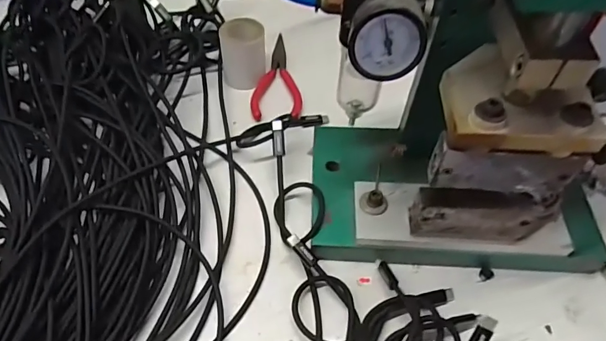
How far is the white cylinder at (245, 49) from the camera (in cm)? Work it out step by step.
Edges: (241, 17), (245, 90)
Actual size ≈ 6.9 cm
Size in pixels = √((245 − 241)² + (90 − 17)²) = 73 px
Focal length ≈ 430 px
Distance from the camera = focal length × actual size / size in pixels = 430 × 6.9 / 73 = 40.6 cm
